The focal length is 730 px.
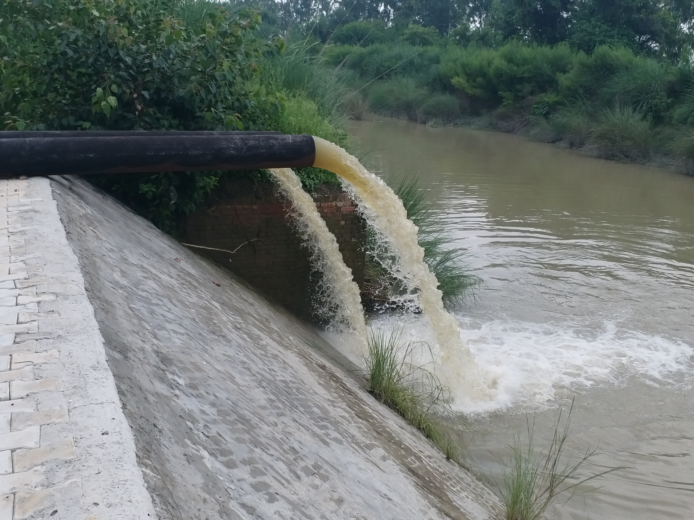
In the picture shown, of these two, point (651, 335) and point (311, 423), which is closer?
point (311, 423)

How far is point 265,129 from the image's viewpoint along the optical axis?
24.1 feet

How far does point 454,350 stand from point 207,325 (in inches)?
123

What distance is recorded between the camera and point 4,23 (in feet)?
20.7

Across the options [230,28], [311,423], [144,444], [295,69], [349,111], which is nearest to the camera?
[144,444]

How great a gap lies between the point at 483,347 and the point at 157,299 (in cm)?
434

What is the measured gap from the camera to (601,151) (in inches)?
882

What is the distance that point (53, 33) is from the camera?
6064 millimetres

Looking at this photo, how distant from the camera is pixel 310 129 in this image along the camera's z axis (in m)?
7.70

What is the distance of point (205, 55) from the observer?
641 cm

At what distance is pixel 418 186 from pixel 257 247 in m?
8.55

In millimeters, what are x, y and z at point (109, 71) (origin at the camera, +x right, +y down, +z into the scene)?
(-1949, -1551, 6034)

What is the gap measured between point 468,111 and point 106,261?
31416mm

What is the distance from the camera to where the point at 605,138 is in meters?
22.5

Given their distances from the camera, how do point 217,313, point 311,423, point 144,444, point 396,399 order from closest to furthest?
point 144,444, point 311,423, point 217,313, point 396,399

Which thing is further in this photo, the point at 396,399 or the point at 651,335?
the point at 651,335

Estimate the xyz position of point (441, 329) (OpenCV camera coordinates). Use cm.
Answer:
(84, 62, 652)

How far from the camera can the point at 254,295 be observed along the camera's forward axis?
639cm

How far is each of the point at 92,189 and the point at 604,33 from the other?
3058 cm

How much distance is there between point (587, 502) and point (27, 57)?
5.64m

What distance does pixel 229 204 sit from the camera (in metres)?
6.80

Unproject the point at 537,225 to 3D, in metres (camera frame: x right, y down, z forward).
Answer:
(3.33, -0.61, 12.82)

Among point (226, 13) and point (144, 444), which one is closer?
point (144, 444)
